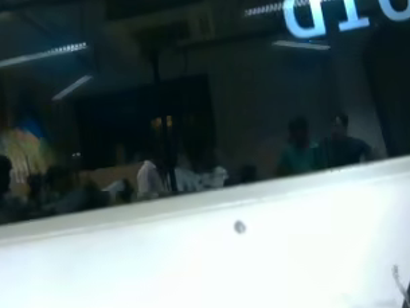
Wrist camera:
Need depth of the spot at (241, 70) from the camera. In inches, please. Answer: Roughly 28.4in from the viewpoint.
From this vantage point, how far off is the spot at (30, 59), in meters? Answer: The spot at (30, 59) sits about 0.757m away.
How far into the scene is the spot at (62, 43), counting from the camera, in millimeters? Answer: Looks like 752mm.
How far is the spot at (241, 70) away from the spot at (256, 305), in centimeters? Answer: They're about 37.2cm apart.
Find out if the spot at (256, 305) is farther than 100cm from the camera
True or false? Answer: False.
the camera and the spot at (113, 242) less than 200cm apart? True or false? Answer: True.
